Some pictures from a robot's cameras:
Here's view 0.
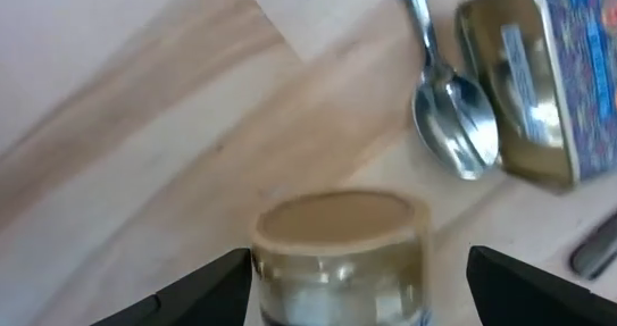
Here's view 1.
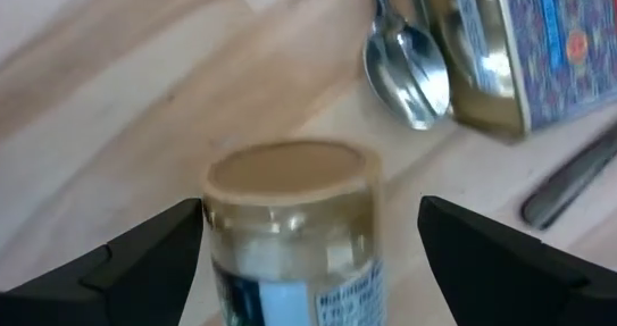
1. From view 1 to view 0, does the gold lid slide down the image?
yes
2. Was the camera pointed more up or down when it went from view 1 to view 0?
up
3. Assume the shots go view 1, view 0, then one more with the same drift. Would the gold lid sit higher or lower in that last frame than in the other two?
lower
